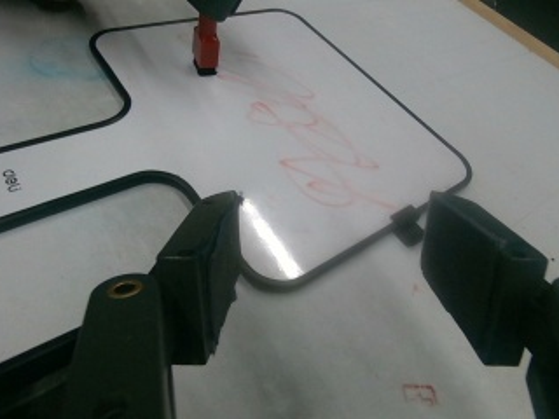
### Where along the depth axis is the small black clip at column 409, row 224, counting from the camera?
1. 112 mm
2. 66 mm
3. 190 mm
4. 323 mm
3.

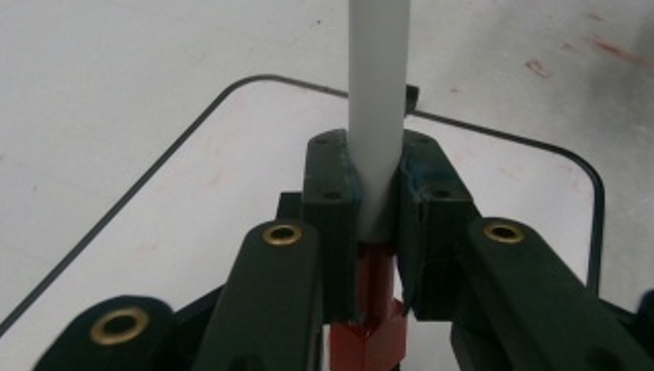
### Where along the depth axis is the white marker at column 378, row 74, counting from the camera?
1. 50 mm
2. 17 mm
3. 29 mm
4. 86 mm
4.

